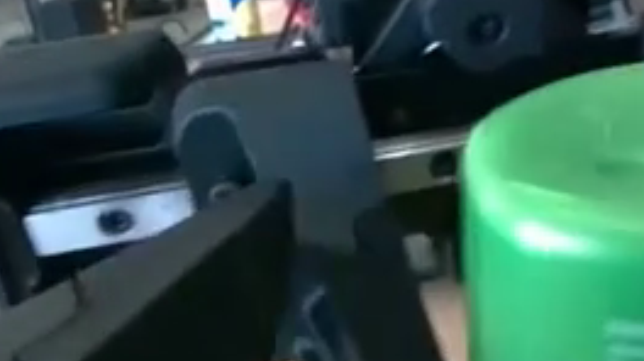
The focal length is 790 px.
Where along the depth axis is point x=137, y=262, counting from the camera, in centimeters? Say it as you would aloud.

nine centimetres

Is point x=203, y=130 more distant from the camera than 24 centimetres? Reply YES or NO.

NO

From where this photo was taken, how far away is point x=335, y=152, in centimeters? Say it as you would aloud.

twelve centimetres

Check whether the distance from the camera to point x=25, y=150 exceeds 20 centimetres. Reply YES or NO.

NO

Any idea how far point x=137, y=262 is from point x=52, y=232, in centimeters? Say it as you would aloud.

seven centimetres

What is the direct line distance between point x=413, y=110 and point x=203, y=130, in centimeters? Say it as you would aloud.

five centimetres

